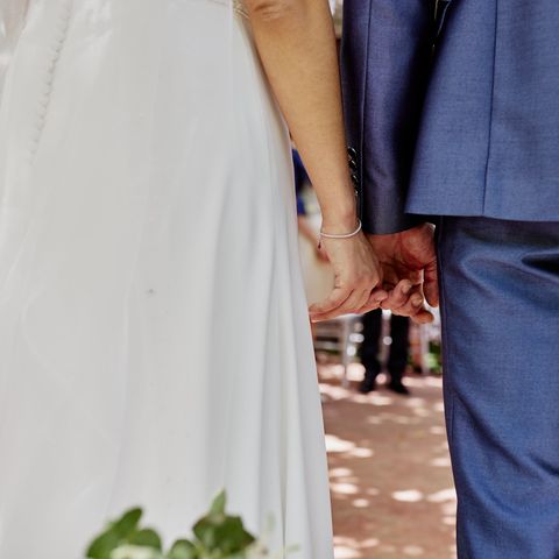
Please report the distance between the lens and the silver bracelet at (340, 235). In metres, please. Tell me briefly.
The camera is separated from the silver bracelet at (340, 235) by 1.618 metres.

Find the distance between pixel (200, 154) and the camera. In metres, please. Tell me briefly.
Pixel (200, 154) sits 1.458 metres from the camera.

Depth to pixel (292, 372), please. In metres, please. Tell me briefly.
Pixel (292, 372) lies at roughly 1.529 metres from the camera.

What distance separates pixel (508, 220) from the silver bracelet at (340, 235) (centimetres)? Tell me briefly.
The direct distance between pixel (508, 220) and the silver bracelet at (340, 235) works out to 25.1 centimetres.

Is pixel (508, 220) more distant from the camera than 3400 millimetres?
No

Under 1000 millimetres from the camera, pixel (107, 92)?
No

